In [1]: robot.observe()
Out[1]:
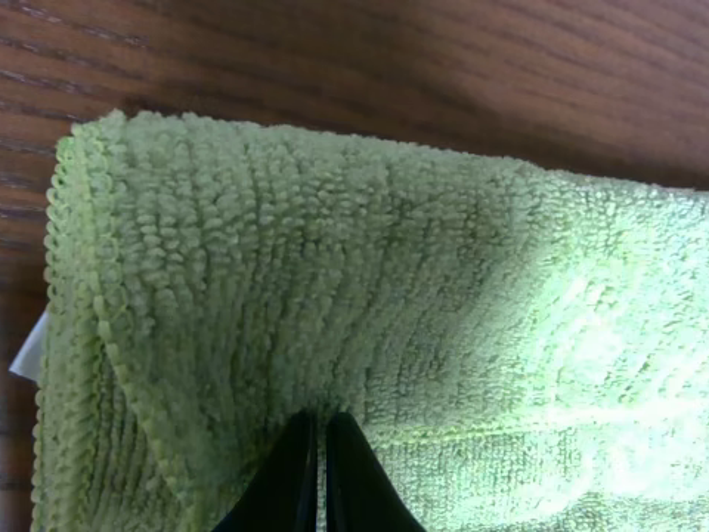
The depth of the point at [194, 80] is 3 inches.
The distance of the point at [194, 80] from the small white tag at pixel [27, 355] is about 2 inches.
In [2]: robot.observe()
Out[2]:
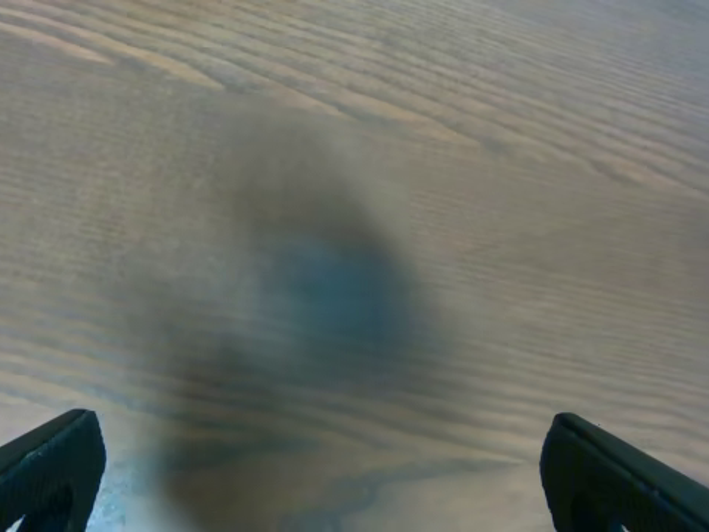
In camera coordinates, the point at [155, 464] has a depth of 7 inches.
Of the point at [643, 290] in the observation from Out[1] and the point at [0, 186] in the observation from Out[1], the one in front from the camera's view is the point at [0, 186] in the observation from Out[1].
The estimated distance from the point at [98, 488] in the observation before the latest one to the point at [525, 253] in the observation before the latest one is 4 inches.
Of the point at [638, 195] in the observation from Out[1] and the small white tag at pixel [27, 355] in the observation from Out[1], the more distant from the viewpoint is the point at [638, 195] in the observation from Out[1].
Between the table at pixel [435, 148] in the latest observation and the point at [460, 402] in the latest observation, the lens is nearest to the point at [460, 402] in the latest observation.
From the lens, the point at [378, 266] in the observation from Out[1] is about 4 inches away.
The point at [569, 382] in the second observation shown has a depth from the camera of 10 inches.
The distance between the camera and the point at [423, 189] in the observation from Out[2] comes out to 11 inches.
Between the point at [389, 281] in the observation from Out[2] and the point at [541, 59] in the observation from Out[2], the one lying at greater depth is the point at [541, 59] in the observation from Out[2].
